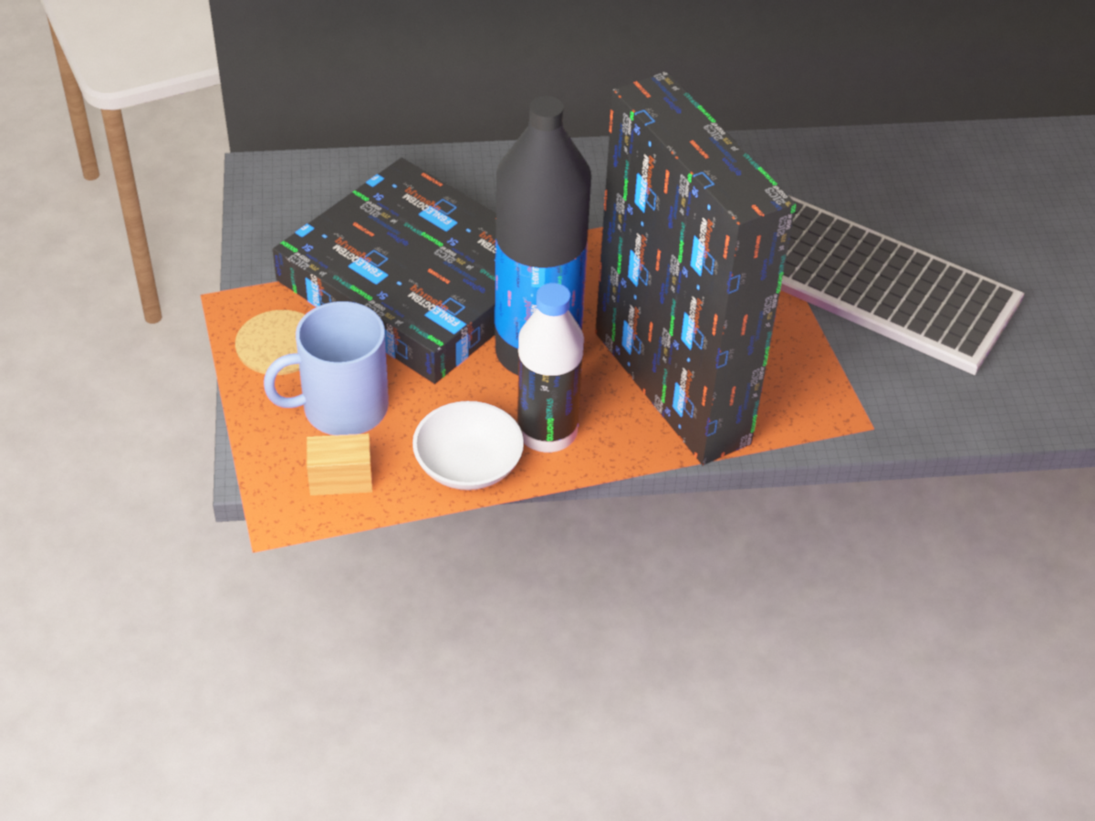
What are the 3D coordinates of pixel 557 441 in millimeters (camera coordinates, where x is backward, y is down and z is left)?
(-1645, 30, -9)

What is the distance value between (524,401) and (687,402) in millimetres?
156

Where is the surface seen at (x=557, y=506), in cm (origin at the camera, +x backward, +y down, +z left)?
(-251.5, 14.2, -1.5)

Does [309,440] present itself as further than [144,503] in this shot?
No

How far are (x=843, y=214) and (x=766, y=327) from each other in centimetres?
40.7

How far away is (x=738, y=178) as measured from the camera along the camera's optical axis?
1.45 m

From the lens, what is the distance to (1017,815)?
2200 millimetres

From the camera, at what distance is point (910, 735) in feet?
7.46

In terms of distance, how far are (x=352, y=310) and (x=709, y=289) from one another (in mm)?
359

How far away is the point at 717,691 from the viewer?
2.31 m

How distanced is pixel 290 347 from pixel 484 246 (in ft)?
0.74

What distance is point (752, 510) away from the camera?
2.52 meters

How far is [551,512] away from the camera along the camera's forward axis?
250.7 centimetres

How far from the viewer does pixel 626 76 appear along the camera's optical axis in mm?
2103

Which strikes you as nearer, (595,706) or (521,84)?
(521,84)

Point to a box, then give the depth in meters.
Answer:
(403,265), 1.752 meters

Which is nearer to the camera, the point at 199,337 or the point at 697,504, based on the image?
the point at 697,504

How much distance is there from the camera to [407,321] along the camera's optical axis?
1699 mm

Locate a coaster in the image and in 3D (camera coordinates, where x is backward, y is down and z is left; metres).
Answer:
(268,340), at (-1.736, -0.071, 0.284)
